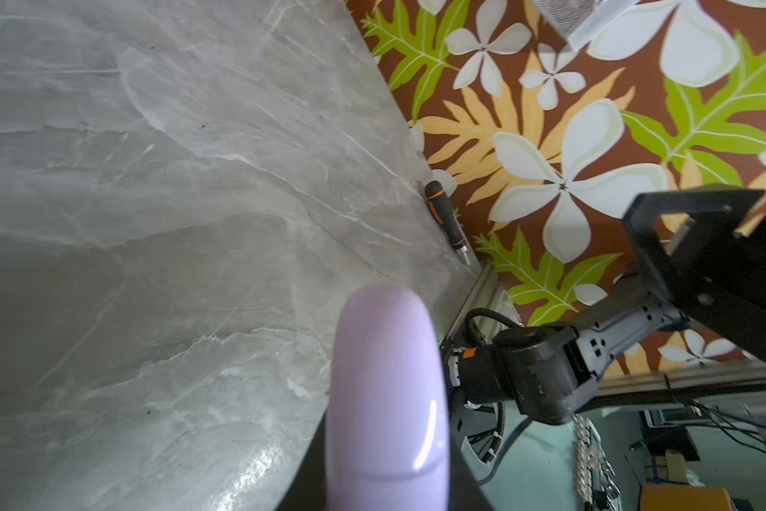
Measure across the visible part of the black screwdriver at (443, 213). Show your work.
Real size: about 15.5 cm
Endpoints: (430, 182), (465, 264)
Size in pixels = sqrt((465 - 430)^2 + (264 - 182)^2) = 89 px
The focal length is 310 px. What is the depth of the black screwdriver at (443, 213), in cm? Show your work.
Depth = focal length * real size / size in pixels = 310 * 15.5 / 89 = 54.0 cm
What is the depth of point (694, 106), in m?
0.439
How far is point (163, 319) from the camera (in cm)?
20.4
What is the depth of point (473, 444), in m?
0.386
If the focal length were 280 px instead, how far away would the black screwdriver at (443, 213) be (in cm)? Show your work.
Depth = focal length * real size / size in pixels = 280 * 15.5 / 89 = 48.8 cm
